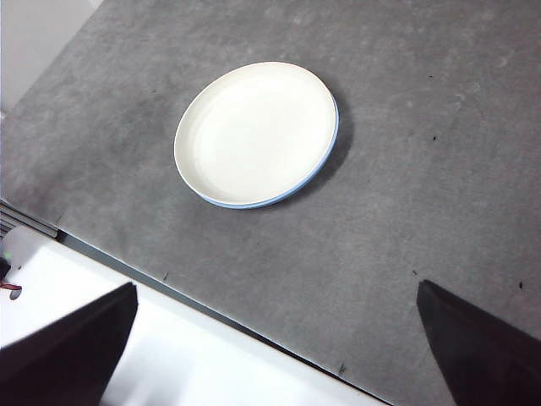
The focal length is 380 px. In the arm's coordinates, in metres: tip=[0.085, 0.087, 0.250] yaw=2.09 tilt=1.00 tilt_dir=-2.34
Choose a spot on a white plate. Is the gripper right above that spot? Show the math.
White plate: pixel (256, 134)
Going straight down, the gripper lands at: (392, 387)
Offset right in the image ≈ -0.120 m
Offset up in the image ≈ 0.288 m
Image right, in the arm's axes = (cos(yaw), sin(yaw)) = (cos(2.09), sin(2.09)) = (-0.496, 0.868)
Image up, in the arm's axes = (-sin(yaw), cos(yaw)) = (-0.868, -0.496)
Move = offset right × image right + offset up × image up = -0.120 × (-0.496, 0.868) + 0.288 × (-0.868, -0.496) = (-0.190, -0.247) m
Goal = tip + move = (0.085, 0.087) + (-0.190, -0.247) = (-0.105, -0.160) m
Distance to move = √((-0.190)² + (-0.247)²) = 0.312 m
Lined up (within 0.02 m)? 0.312 ≥ 0.02, so no
